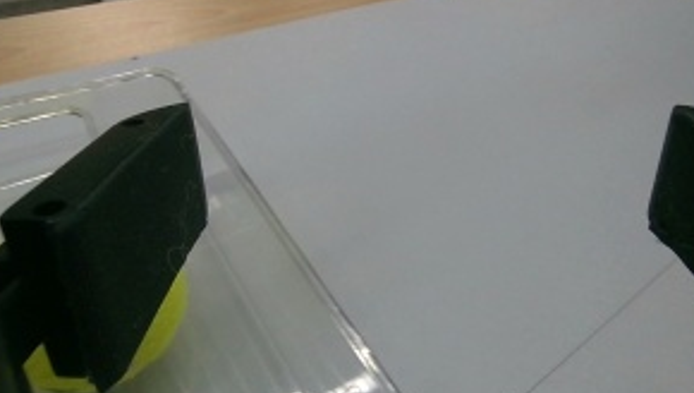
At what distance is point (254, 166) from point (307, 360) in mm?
116

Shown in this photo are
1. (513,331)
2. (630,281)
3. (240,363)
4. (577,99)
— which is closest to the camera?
(240,363)

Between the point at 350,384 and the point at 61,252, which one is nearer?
the point at 61,252

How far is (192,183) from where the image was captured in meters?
0.09

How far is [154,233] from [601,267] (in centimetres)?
27.1

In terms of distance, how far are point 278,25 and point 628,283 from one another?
0.30 meters

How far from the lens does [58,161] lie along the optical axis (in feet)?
0.90

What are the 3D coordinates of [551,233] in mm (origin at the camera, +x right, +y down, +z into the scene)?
(121, 22, 297)

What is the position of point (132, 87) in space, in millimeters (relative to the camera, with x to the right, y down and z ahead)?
(-90, -47, 228)

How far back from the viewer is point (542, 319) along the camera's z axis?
0.26m

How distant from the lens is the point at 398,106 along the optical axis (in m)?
0.35

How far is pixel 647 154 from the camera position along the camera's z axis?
35.9cm

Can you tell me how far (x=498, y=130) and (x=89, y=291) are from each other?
1.046 ft

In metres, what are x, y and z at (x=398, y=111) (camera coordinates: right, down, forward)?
(0.035, -0.057, 0.347)

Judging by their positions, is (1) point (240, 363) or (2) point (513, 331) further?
(2) point (513, 331)

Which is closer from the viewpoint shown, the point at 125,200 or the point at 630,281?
the point at 125,200

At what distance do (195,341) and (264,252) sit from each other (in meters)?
0.05

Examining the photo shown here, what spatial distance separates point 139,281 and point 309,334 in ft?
0.55

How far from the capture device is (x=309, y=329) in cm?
23.9

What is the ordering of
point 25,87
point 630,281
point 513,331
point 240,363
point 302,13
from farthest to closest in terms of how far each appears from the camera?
point 302,13 → point 25,87 → point 630,281 → point 513,331 → point 240,363

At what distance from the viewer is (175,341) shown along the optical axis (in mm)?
225

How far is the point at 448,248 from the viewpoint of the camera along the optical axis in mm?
280

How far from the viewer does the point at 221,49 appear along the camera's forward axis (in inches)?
14.42
